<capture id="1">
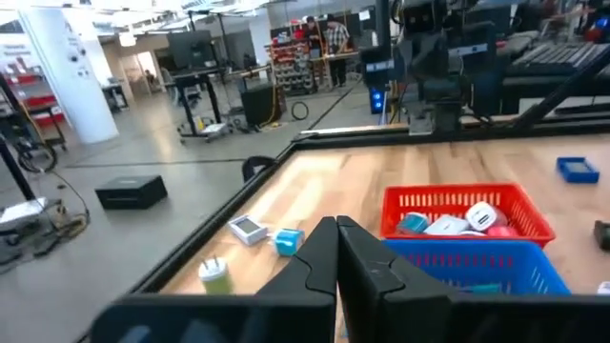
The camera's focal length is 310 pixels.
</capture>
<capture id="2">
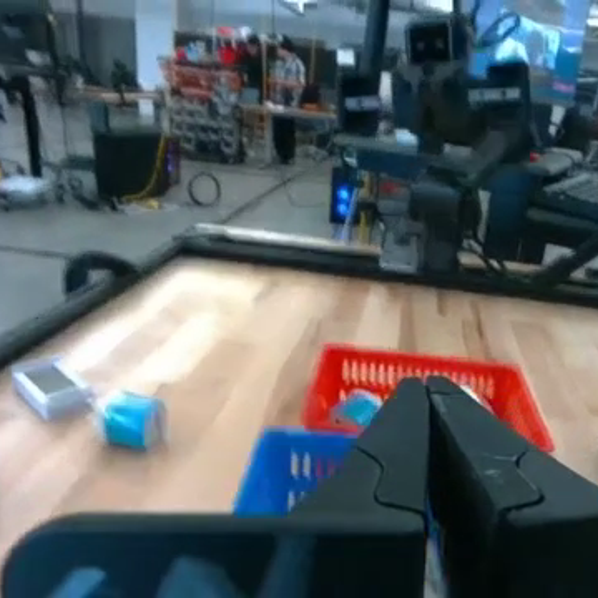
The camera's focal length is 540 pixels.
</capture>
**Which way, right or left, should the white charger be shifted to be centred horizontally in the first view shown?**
Left.

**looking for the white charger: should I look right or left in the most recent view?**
Left.

